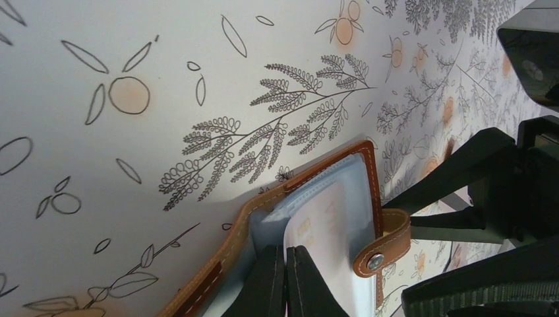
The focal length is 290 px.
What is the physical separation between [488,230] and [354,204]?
89 millimetres

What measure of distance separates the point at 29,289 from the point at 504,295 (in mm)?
140

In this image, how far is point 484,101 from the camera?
277 mm

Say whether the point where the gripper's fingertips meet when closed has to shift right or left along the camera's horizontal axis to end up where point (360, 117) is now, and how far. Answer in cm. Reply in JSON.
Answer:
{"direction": "right", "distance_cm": 3.7}

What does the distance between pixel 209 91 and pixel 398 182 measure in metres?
0.135

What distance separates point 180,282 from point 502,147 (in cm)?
15.6

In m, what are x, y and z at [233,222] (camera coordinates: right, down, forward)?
(-0.016, 0.022, 0.096)

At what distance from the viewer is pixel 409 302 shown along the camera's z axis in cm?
11.4

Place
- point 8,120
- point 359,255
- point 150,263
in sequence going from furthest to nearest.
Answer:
point 359,255, point 150,263, point 8,120

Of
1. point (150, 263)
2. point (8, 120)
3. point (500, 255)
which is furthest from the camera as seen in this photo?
point (500, 255)

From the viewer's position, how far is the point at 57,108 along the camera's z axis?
0.060 metres

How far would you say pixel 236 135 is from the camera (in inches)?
3.60

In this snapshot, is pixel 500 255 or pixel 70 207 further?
pixel 500 255

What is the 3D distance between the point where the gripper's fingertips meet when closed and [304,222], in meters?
0.020

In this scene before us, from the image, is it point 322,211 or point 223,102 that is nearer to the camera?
point 223,102

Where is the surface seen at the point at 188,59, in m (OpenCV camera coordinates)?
(-0.025, -0.027, 0.077)

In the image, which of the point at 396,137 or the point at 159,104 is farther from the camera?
the point at 396,137

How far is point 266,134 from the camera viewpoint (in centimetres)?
10.0

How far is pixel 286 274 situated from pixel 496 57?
1.060ft

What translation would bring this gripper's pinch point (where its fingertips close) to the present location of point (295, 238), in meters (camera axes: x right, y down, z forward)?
(0.004, -0.004, 0.013)

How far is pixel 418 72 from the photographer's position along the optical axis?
0.558 ft

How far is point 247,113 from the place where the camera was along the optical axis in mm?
93

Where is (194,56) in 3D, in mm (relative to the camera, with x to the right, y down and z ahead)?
(-24, -28, 78)

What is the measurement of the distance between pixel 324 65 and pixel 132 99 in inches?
2.89

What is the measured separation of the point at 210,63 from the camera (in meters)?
0.082

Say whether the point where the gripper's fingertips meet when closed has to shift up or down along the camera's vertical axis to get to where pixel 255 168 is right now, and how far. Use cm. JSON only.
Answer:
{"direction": "up", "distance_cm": 3.1}

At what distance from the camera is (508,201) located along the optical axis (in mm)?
152
